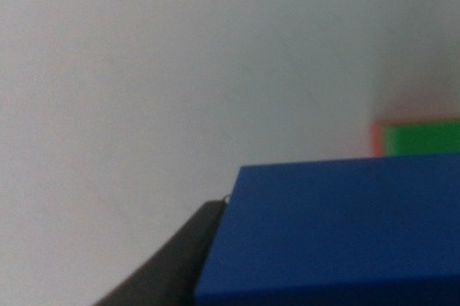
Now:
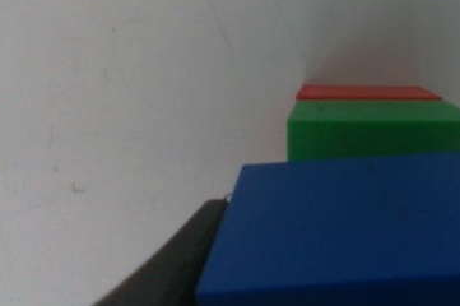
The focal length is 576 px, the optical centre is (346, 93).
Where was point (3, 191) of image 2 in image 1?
[149, 233]
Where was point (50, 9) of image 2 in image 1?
[181, 89]
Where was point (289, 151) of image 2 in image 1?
[397, 149]
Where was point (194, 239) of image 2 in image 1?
on the gripper
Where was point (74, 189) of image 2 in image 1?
hidden
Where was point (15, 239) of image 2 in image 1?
hidden
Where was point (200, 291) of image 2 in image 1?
on the gripper
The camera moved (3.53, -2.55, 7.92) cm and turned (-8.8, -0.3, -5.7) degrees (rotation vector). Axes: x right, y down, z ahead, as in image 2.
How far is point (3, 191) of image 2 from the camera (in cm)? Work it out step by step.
Match in image 1: (149, 233)
Lens distortion: small
With the camera's turn undone = (149, 233) rotated by (8.8, 0.3, 5.7) degrees = (148, 123)
Disparity in x = 148 - 3 = 145 px
Pixels from centre = 148 - 346 = -198 px
Depth = (focal length · move right - pixels from centre · move ahead) / disparity = (576 · 3.53 - (-198) · 7.92) / 145 = (2033.28 - (-1568.16)) / 145 = 3601.44 / 145 = 24.8 cm
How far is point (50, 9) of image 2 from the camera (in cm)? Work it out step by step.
Match in image 1: (181, 89)
Lens distortion: small
With the camera's turn undone = (181, 89) rotated by (8.8, 0.3, 5.7) degrees = (187, -17)
Disparity in x = 187 - 50 = 137 px
Pixels from centre = 187 - 346 = -159 px
Depth = (focal length · move right - pixels from centre · move ahead) / disparity = (576 · 3.53 - (-159) · 7.92) / 137 = (2033.28 - (-1259.28)) / 137 = 3292.56 / 137 = 24.0 cm
